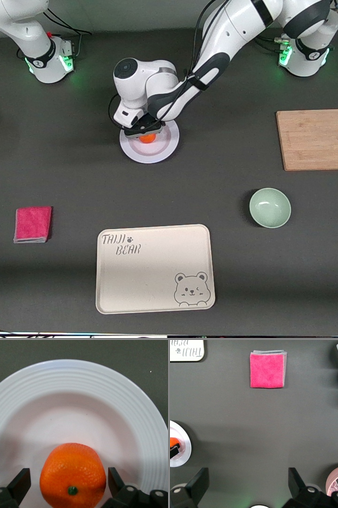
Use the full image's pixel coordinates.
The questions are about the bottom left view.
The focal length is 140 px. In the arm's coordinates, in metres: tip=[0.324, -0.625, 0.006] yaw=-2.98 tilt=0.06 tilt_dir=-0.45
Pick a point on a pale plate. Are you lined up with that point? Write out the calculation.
Pale plate: pixel (70, 375)
Spot straight below the gripper: (69, 476)
Gap right in the image ~ 0.006 m
Gap up in the image ~ 0.116 m
Image right, in the arm's axes = (cos(yaw), sin(yaw)) = (cos(-2.98), sin(-2.98)) = (-0.987, -0.161)
Image up, in the arm's axes = (-sin(yaw), cos(yaw)) = (0.161, -0.987)
Move = gap right * image right + gap up * image up = 0.006 * (-0.987, -0.161) + 0.116 * (0.161, -0.987) = (0.013, -0.115) m
Goal = tip + move = (0.324, -0.625) + (0.013, -0.115) = (0.337, -0.740) m
Distance to move = sqrt(0.013**2 + (-0.115)**2) = 0.116 m
Lined up (within 0.02 m)? 0.116 >= 0.02, so no
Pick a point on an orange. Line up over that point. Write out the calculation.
Orange: pixel (72, 476)
Spot straight below the gripper: (69, 476)
Gap right in the image ~ 0.008 m
Gap up in the image ~ 0.019 m
Image right, in the arm's axes = (cos(yaw), sin(yaw)) = (cos(-2.98), sin(-2.98)) = (-0.987, -0.161)
Image up, in the arm's axes = (-sin(yaw), cos(yaw)) = (0.161, -0.987)
Move = gap right * image right + gap up * image up = 0.008 * (-0.987, -0.161) + 0.019 * (0.161, -0.987) = (-0.005, -0.020) m
Goal = tip + move = (0.324, -0.625) + (-0.005, -0.020) = (0.319, -0.645) m
Distance to move = sqrt((-0.005)**2 + (-0.020)**2) = 0.021 m
Lined up before the move (within 0.02 m)? 0.021 >= 0.02, so no
